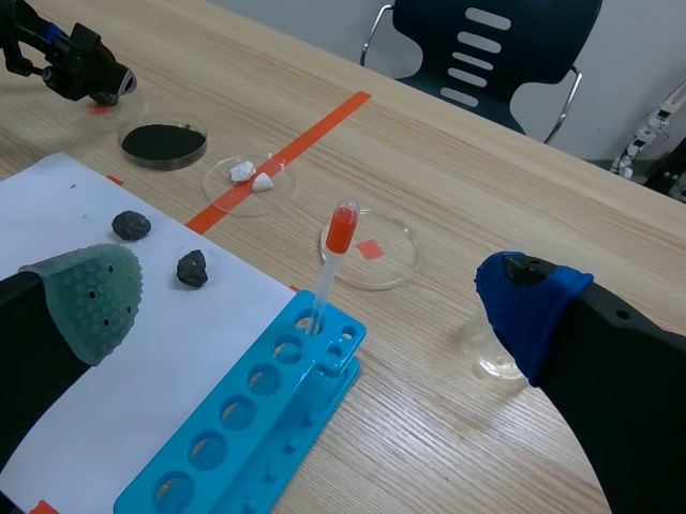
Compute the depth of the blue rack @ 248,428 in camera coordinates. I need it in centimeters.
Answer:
~21.3 centimeters
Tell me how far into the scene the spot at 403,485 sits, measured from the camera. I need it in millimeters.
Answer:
~271 millimeters
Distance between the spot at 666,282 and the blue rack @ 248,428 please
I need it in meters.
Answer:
~0.435 meters
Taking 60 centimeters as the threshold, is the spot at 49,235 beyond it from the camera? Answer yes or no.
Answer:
no
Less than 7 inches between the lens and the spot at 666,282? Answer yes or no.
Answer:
no
